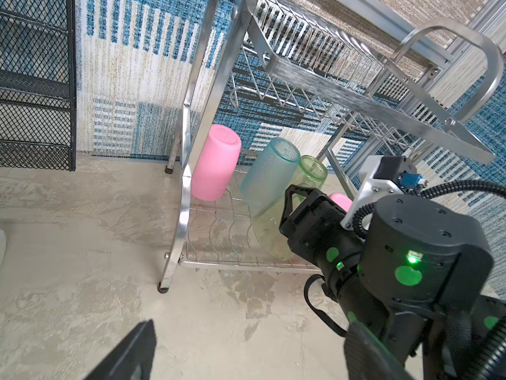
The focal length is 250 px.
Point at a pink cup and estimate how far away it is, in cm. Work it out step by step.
Location: (222, 145)
Opposite edges: (203, 200), (229, 129)
Apparent span = sqrt((229 - 203)**2 + (200 - 129)**2) = 76 px
Physical span ~ 11.8 cm
Depth = focal length * physical span / apparent span = 250 * 11.8 / 76 = 38.8 cm
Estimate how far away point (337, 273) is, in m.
0.244
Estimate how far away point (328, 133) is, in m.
0.720
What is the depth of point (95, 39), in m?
0.362
